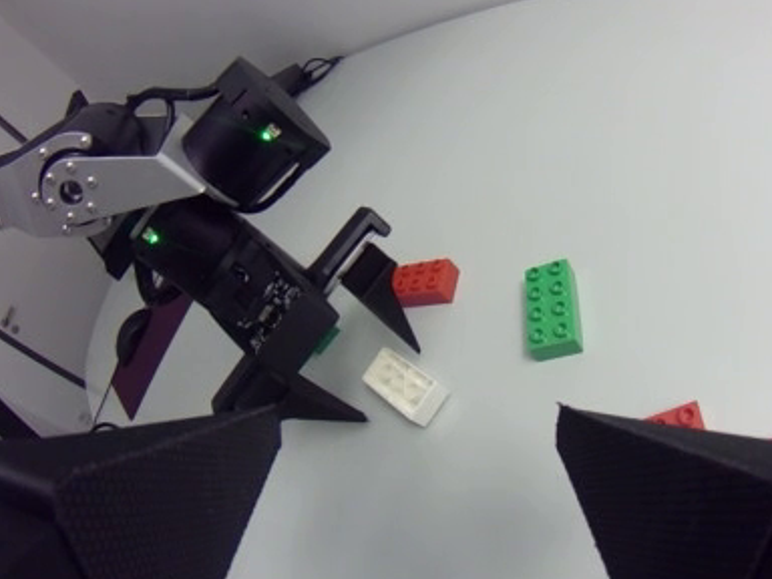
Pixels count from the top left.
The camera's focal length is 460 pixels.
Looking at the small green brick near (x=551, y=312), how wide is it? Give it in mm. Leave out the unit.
34
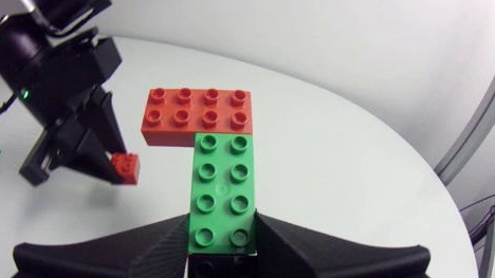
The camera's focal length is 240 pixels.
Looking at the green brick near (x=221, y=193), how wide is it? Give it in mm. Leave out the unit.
31
